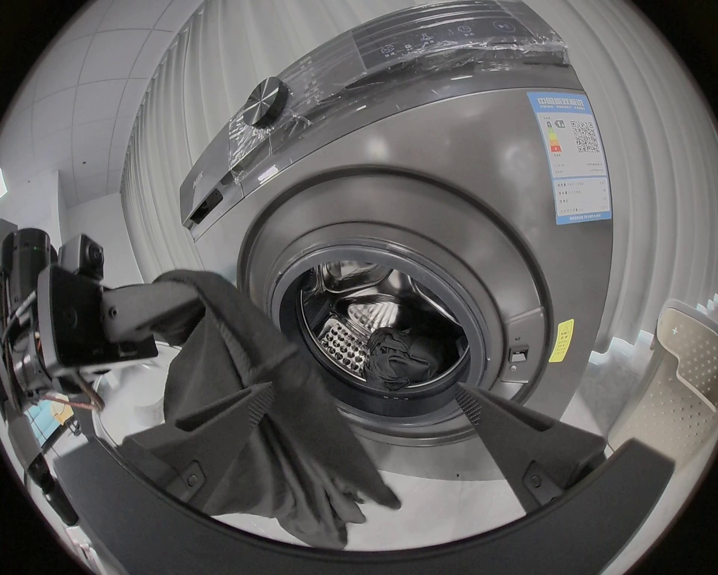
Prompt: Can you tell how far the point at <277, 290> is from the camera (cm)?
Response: about 26.2 cm

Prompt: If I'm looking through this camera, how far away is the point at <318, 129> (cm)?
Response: about 14.7 cm

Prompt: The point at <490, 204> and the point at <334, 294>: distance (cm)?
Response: about 52.5 cm

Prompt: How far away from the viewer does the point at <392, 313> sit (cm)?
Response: about 55.1 cm

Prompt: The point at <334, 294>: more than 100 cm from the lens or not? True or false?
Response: false

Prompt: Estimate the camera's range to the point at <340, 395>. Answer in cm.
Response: about 34.9 cm

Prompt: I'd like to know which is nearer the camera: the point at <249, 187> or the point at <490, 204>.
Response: the point at <490, 204>

